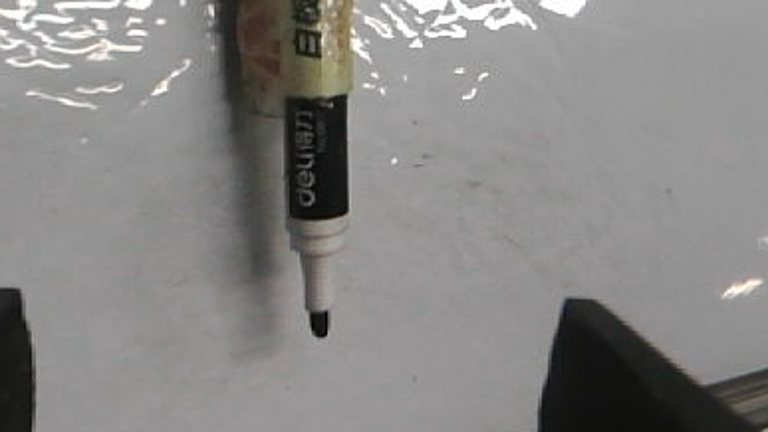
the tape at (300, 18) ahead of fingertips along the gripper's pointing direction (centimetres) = 11
